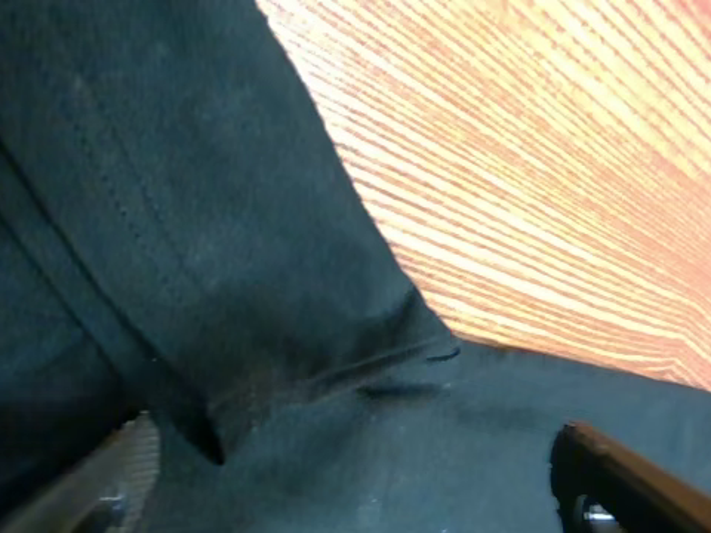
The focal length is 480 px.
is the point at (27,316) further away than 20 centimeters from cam no
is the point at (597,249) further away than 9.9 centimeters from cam yes
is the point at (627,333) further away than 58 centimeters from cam no
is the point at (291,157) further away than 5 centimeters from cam yes
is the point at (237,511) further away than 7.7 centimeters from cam yes
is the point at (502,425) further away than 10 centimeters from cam yes
